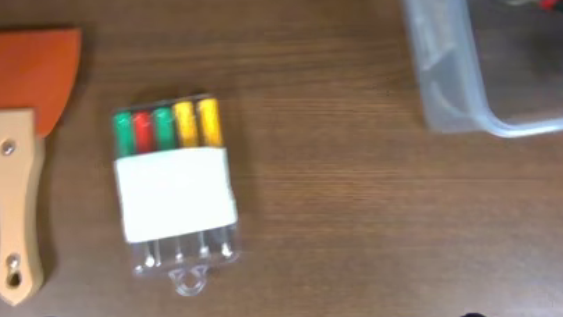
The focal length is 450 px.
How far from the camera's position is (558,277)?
310mm

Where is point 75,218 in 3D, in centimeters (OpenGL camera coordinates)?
(-14.3, -4.2, -30.5)

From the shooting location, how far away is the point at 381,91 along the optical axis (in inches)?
12.37

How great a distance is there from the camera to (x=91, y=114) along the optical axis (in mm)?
309

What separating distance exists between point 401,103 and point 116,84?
0.644ft

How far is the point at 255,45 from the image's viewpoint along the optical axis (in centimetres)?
31.4

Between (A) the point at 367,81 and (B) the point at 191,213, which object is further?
(A) the point at 367,81

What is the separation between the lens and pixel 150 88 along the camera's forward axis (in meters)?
0.31

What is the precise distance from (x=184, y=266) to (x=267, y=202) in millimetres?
70

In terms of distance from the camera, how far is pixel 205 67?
0.31 metres

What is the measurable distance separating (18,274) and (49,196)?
5.6 centimetres

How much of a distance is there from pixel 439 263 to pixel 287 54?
17.7cm

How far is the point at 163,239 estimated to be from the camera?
289mm

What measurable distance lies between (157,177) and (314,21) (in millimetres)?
150

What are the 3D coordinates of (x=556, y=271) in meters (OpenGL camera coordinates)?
(0.188, -0.078, -0.310)

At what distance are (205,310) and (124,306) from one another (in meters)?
0.06

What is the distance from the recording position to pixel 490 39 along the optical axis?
1.041 feet

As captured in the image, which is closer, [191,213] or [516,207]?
[191,213]

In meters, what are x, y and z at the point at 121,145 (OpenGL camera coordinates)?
(-0.105, 0.009, -0.294)

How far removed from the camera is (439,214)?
311mm
